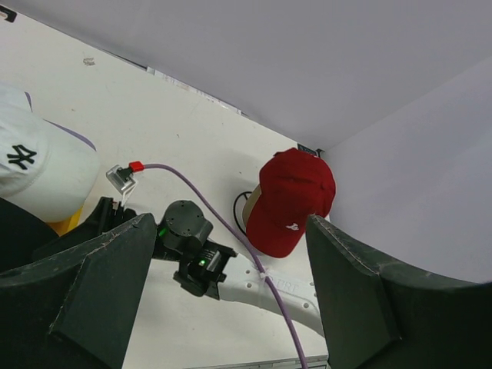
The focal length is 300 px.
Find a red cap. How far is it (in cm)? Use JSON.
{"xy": [296, 180], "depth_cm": 65.3}
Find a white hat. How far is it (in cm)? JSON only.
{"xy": [48, 163], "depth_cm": 47.7}
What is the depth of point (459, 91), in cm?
86.2
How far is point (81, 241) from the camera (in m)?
0.412
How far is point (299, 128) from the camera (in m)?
1.100
